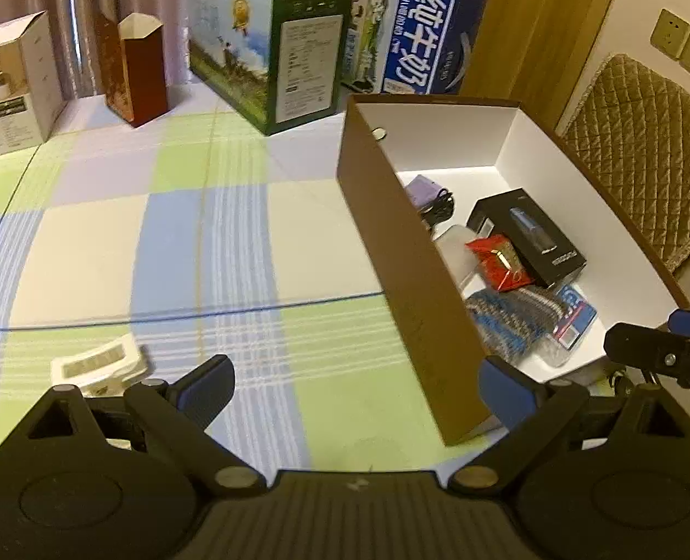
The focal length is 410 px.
Q: Depth of the checked tablecloth at (94, 242) from the viewer in inches?
A: about 15.3 inches
Q: Distance from the surface at (634, 139) to the small white packet at (99, 364) in inches?
A: about 36.0 inches
Q: What is the Euclidean distance between the checked tablecloth at (94, 242) and the surface at (329, 25) in inches?
A: about 15.2 inches
Q: Depth estimate for the small white packet at (99, 364), please. In inches, please.
A: about 11.6 inches
